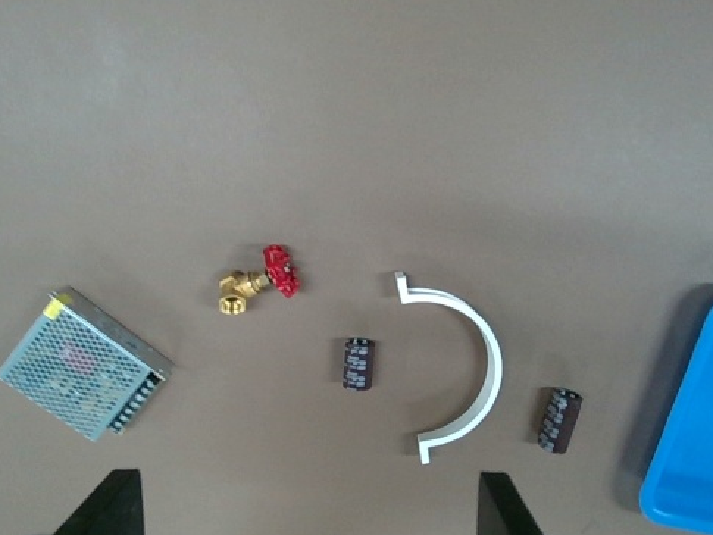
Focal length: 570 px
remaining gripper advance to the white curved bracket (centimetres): 40
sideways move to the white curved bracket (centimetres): right by 14
